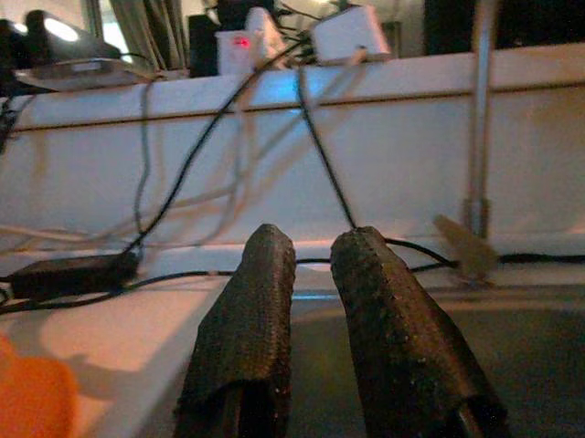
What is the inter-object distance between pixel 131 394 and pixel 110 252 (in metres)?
0.252

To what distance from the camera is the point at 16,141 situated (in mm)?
448

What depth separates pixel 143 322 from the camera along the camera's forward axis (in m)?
0.352

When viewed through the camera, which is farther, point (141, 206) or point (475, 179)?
point (141, 206)

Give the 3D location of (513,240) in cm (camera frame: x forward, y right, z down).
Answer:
(41.6, 25.4, 3.1)

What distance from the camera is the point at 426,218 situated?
0.409 meters

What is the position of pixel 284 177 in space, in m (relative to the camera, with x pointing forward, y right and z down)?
(0.420, -0.008, -0.042)

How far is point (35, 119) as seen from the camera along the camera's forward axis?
1.401 feet

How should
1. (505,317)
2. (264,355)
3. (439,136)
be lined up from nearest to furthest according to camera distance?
(264,355)
(505,317)
(439,136)

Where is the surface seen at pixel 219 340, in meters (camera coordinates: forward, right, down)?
(0.063, -0.012, 0.022)

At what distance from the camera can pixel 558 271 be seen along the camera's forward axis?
1.272 ft

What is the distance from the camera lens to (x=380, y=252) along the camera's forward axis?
85 mm

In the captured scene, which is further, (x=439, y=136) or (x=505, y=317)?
(x=439, y=136)

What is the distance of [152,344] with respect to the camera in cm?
31.0

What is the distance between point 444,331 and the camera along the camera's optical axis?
0.063 meters

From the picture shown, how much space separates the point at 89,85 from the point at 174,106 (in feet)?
0.313

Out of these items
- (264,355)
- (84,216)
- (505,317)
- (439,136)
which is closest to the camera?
(264,355)

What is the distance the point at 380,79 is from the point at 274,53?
0.123m

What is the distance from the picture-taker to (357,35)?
0.354 meters

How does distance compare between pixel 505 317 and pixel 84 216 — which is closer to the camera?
pixel 505 317

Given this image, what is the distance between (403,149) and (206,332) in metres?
0.369

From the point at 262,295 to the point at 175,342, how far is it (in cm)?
27.5

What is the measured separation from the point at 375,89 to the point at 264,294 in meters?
0.350
